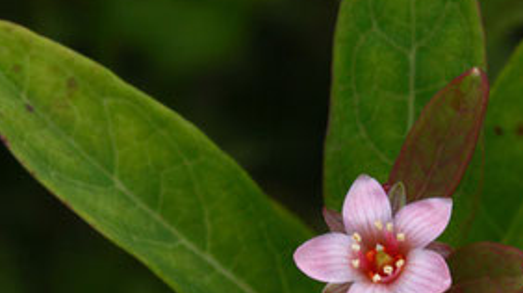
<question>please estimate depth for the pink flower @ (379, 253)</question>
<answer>About 20.6 cm</answer>
